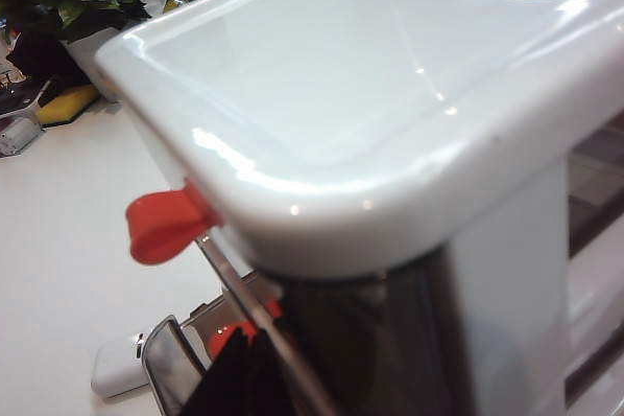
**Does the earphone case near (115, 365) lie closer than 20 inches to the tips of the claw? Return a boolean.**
true

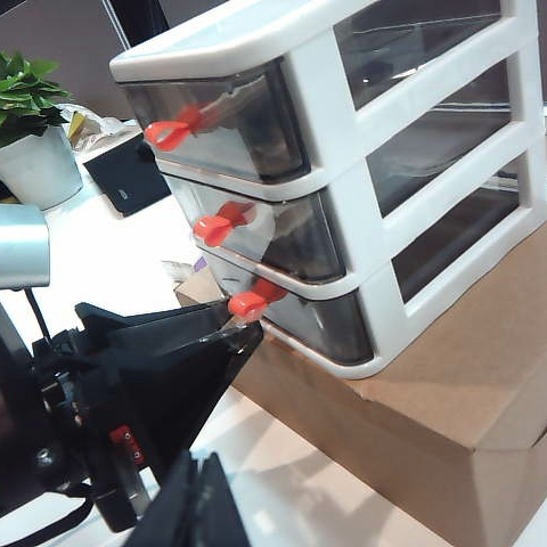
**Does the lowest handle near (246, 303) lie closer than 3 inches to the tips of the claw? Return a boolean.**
false

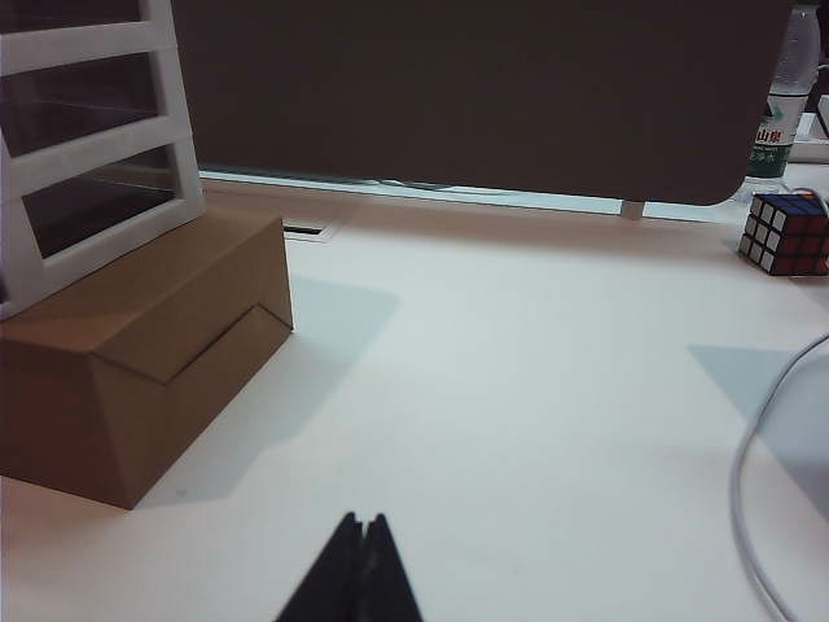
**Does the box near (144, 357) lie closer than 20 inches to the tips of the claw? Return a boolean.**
true

